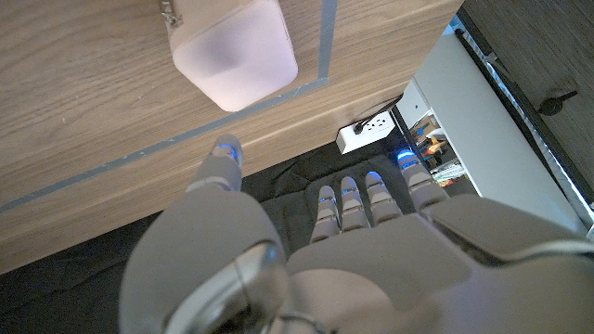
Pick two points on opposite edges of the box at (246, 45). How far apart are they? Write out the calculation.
Actual span ~ 9.7 cm
Edges: (173, 61), (288, 36)
Apparent span = sqrt((288 - 173)**2 + (61 - 36)**2) = 118 px
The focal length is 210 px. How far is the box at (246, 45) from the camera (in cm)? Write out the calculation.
Depth = focal length * actual span / apparent span = 210 * 9.7 / 118 = 17.3 cm
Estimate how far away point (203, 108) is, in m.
0.289
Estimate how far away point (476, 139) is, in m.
1.350
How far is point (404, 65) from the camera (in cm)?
38.9
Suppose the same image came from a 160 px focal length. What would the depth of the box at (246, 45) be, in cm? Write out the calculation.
Depth = focal length * actual span / apparent span = 160 * 9.7 / 118 = 13.2 cm
